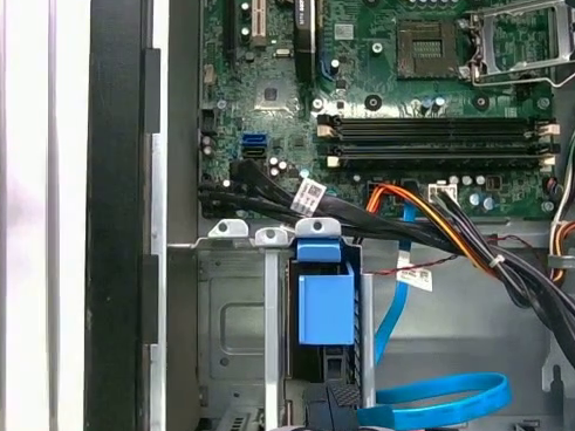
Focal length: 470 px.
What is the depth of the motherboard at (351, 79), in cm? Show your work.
Actual size ≈ 22.5 cm
Edges: (202, 79), (532, 79)
Size in pixels = 532 - 202 = 330 px
Distance = focal length × actual size / size in pixels = 470 × 22.5 / 330 = 32.0 cm
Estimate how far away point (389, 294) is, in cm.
32.9
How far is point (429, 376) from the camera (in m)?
0.33
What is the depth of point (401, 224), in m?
0.26
